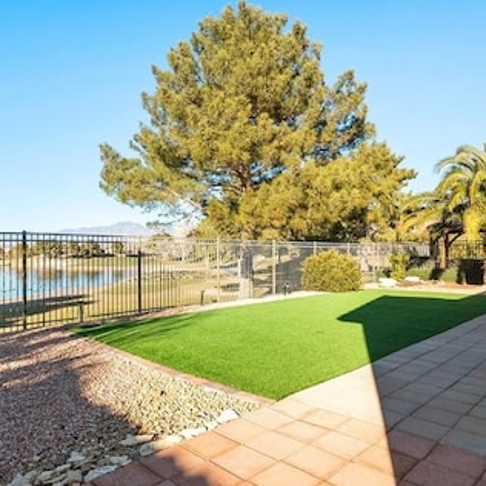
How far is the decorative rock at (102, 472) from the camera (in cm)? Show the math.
Endpoints: (83, 480), (116, 466)
True size ~ 25.6 cm
Apparent size = sqrt((116 - 83)**2 + (480 - 466)**2) = 36 px
Focal length ~ 410 px
Depth = focal length * true size / apparent size = 410 * 25.6 / 36 = 291.6 cm
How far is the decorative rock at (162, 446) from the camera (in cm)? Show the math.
Endpoints: (138, 452), (181, 437)
True size ~ 36.6 cm
Apparent size = sqrt((181 - 138)**2 + (452 - 437)**2) = 46 px
Depth = focal length * true size / apparent size = 410 * 36.6 / 46 = 326.2 cm
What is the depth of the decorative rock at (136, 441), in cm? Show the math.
Endpoints: (120, 441), (152, 439)
True size ~ 27.4 cm
Apparent size = sqrt((152 - 120)**2 + (441 - 439)**2) = 32 px
Depth = focal length * true size / apparent size = 410 * 27.4 / 32 = 351.1 cm
